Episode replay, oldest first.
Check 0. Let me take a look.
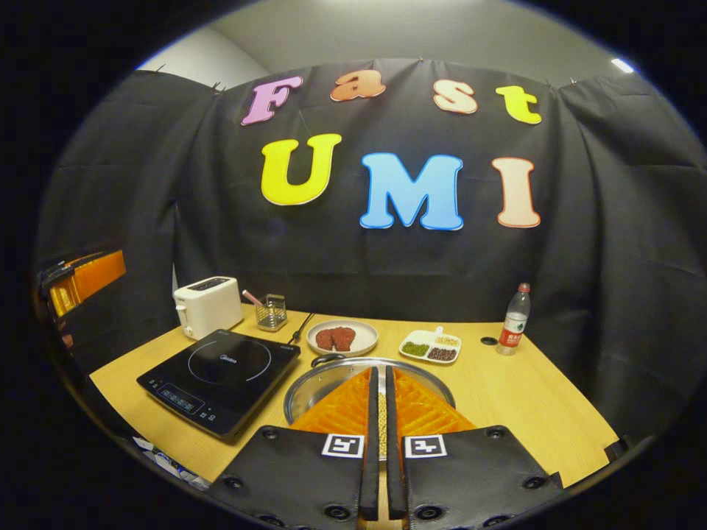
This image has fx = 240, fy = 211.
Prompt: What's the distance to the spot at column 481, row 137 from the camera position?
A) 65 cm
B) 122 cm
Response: A

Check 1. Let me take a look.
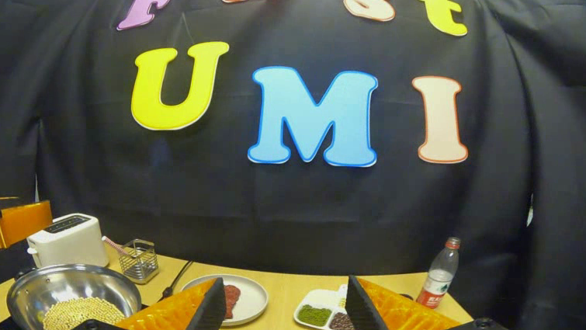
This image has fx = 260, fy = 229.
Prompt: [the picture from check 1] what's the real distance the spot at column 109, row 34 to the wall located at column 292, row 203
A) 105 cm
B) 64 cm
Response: A

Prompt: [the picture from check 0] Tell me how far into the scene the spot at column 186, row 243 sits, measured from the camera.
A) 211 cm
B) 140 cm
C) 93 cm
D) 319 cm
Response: C

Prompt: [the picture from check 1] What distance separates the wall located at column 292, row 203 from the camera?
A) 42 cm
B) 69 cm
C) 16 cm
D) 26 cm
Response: B

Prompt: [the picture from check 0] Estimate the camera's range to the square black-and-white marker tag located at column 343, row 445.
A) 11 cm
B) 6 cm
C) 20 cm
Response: B

